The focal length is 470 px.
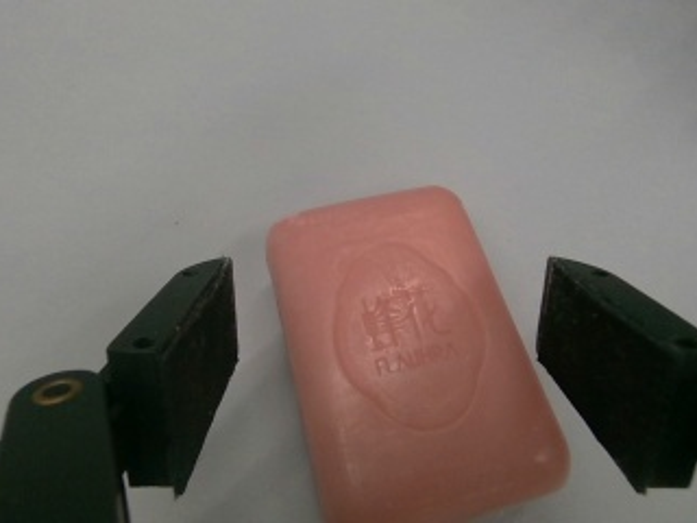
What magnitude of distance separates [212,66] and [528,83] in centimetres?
12.0

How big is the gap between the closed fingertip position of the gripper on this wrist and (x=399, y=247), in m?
0.012

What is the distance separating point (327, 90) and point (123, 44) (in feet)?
0.277

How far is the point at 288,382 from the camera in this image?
0.128m

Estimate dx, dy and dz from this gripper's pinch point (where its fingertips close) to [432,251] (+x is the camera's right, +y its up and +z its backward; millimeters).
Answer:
(13, 10, -1)

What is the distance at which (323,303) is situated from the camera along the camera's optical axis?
108 millimetres

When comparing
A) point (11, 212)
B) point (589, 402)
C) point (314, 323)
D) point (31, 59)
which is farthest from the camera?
point (31, 59)

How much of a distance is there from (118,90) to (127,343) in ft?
0.456

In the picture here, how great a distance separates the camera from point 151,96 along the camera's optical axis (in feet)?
0.562

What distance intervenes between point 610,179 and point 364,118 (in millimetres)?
86

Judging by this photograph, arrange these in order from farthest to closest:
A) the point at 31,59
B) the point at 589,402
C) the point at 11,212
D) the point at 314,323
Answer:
the point at 31,59 > the point at 11,212 > the point at 314,323 > the point at 589,402

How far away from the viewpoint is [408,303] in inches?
4.26

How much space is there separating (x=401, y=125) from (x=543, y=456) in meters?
0.116

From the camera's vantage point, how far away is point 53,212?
14.9cm

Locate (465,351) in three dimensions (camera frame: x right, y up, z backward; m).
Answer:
(0.025, -0.020, -0.104)

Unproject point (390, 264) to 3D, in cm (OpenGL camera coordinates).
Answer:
(1.0, -0.1, -11.3)

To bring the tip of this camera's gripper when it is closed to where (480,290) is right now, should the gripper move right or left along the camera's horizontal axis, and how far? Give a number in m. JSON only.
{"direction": "right", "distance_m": 0.023}

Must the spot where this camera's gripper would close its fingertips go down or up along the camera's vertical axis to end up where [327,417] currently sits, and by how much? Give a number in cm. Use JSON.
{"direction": "down", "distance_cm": 2.5}

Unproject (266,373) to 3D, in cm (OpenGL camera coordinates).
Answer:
(-2.2, -3.1, -12.9)

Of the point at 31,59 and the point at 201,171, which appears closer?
the point at 201,171

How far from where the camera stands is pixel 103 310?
13.5cm

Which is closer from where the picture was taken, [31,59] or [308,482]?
[308,482]

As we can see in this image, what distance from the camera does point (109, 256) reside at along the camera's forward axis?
0.143 meters

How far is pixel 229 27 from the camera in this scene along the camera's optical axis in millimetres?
189

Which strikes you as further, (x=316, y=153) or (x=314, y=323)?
(x=316, y=153)

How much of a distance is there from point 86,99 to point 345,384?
14.6 centimetres

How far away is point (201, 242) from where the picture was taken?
5.74 inches
